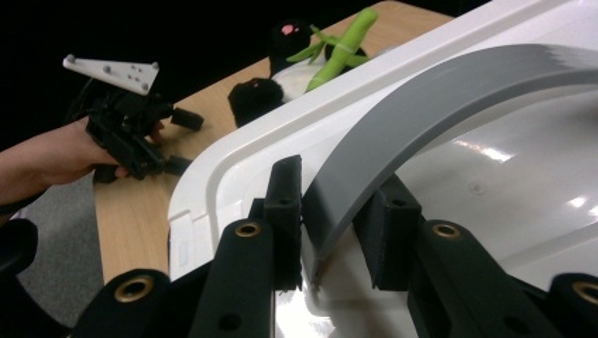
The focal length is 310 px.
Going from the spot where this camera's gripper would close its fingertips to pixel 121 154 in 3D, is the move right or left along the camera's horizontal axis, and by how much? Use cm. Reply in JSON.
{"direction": "left", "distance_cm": 19.6}

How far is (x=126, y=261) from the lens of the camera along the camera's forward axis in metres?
0.315

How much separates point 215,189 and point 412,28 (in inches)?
18.39

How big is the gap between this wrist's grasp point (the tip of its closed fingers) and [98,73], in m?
0.293

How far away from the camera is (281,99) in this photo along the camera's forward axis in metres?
0.263

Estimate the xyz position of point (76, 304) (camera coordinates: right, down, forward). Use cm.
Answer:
(-75.1, 46.2, 103.0)

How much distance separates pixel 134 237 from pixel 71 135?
132 mm

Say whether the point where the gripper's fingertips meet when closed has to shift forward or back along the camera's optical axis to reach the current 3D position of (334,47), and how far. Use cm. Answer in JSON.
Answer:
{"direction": "forward", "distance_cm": 16.0}

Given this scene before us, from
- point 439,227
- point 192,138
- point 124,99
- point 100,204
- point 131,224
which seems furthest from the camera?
point 192,138

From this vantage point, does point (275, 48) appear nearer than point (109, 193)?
Yes

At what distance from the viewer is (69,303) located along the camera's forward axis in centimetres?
104.1

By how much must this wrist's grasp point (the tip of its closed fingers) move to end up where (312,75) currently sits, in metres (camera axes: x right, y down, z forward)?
(0.004, -0.094, 0.175)

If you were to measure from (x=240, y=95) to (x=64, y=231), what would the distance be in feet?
4.683

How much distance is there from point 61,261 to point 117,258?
3.768 feet

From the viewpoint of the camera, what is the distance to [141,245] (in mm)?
323

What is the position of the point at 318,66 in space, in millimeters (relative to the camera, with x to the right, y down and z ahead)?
(19, -98, 296)

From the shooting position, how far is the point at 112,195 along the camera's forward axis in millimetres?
388

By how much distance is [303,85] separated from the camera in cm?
28.1

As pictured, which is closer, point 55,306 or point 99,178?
point 99,178

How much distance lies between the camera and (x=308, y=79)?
0.285 meters

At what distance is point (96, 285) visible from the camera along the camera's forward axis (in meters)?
1.064

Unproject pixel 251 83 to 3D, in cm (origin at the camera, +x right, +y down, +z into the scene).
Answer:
(-3.9, -7.2, 25.8)

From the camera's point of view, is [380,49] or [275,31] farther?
[380,49]

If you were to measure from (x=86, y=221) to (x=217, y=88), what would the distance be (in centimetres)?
114.4

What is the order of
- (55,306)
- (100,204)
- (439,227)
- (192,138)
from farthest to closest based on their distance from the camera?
(55,306) > (192,138) > (100,204) > (439,227)

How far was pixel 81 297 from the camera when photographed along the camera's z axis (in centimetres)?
104.5
